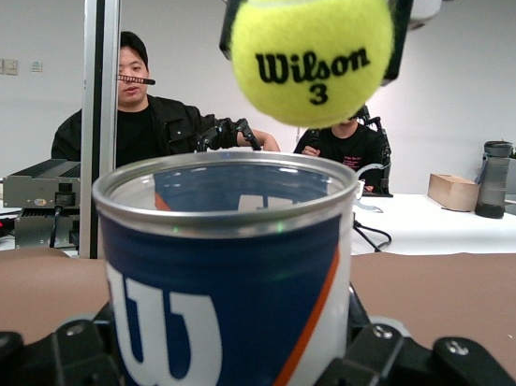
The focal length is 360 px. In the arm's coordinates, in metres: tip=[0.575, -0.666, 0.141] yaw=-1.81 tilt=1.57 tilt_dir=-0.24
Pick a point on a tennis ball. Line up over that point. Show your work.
Tennis ball: at (311, 40)
Going straight down, the gripper lands at: (240, 302)
Gap right in the image ≈ 0.021 m
Gap up in the image ≈ -0.012 m (as if seen from straight overhead; perspective puts the point's pixel above the landing spot)
Image right, in the arm's axes = (cos(yaw), sin(yaw)) = (cos(-1.81), sin(-1.81)) = (-0.237, -0.972)
Image up, in the arm's axes = (-sin(yaw), cos(yaw)) = (0.972, -0.237)
Move = gap right · image right + gap up · image up = 0.021 · (-0.237, -0.972) + (-0.012) · (0.972, -0.237) = (-0.017, -0.018) m
New position = tip + move = (0.575, -0.666) + (-0.017, -0.018) = (0.558, -0.684) m
Length of the move = √((-0.017)² + (-0.018)²) = 0.025 m
Lined up to begin with (within 0.02 m)? 0.025 ≥ 0.02, so no
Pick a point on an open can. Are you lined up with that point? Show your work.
Open can: at (228, 265)
Going straight down, the gripper lands at: (240, 302)
Gap right in the image ≈ 0.000 m
Gap up in the image ≈ -0.078 m (as if seen from straight overhead; perspective puts the point's pixel above the landing spot)
Image right, in the arm's axes = (cos(yaw), sin(yaw)) = (cos(-1.81), sin(-1.81)) = (-0.237, -0.972)
Image up, in the arm's axes = (-sin(yaw), cos(yaw)) = (0.972, -0.237)
Move = gap right · image right + gap up · image up = 0.000 · (-0.237, -0.972) + (-0.078) · (0.972, -0.237) = (-0.076, 0.018) m
New position = tip + move = (0.575, -0.666) + (-0.076, 0.018) = (0.499, -0.648) m
Length of the move = √((-0.076)² + 0.018²) = 0.078 m
Lined up (within 0.02 m)? 0.078 ≥ 0.02, so no
